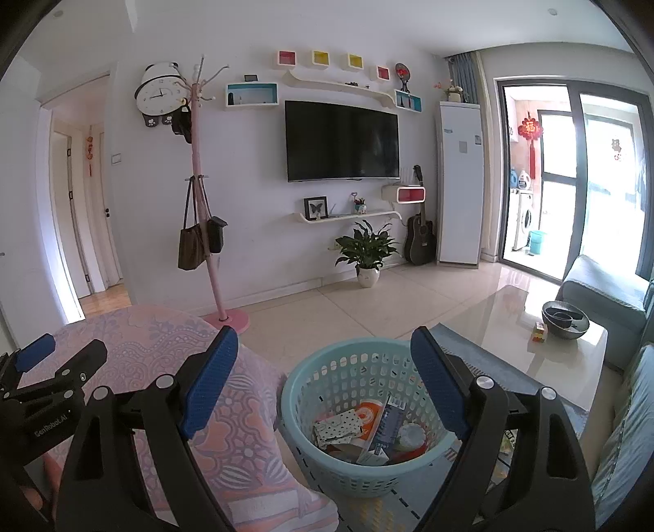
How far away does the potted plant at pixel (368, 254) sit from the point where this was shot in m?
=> roughly 1.97m
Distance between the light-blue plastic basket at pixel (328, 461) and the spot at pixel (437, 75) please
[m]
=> roughly 3.34m
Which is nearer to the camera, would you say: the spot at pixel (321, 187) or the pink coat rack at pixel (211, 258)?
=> the pink coat rack at pixel (211, 258)
